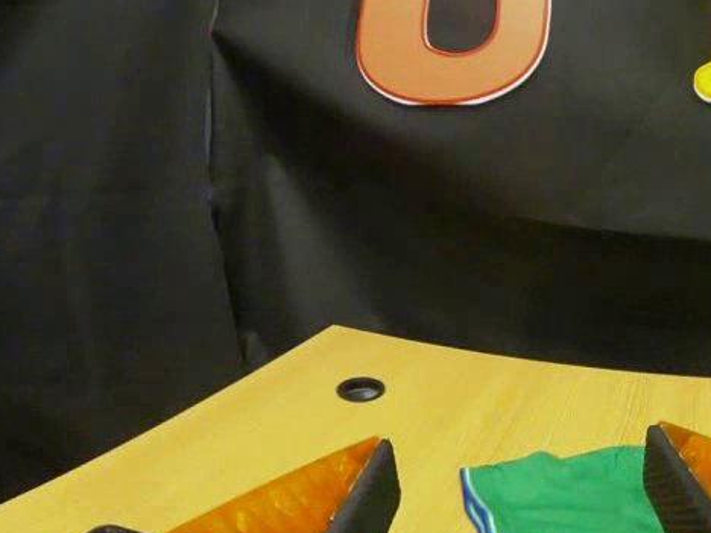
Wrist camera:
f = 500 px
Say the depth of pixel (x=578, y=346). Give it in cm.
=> 53.1
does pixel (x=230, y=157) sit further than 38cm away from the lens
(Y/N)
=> Y
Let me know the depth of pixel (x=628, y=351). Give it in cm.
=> 49.5
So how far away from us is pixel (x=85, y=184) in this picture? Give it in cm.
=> 65.1
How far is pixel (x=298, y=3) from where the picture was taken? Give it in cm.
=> 59.9
